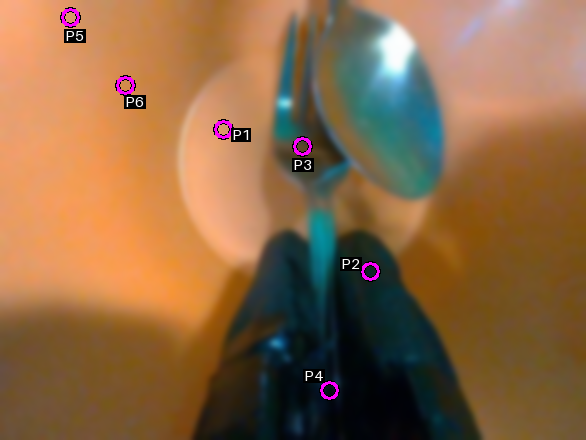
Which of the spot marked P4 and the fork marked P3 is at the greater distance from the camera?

It would be the fork marked P3.

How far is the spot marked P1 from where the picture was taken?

Looks like 123 mm.

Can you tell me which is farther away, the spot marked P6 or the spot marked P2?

The spot marked P6 is farther.

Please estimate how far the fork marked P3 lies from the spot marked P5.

Estimated: 71 mm.

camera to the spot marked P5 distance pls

Estimated at 97 mm.

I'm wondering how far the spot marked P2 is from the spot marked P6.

Straight line: 89 mm.

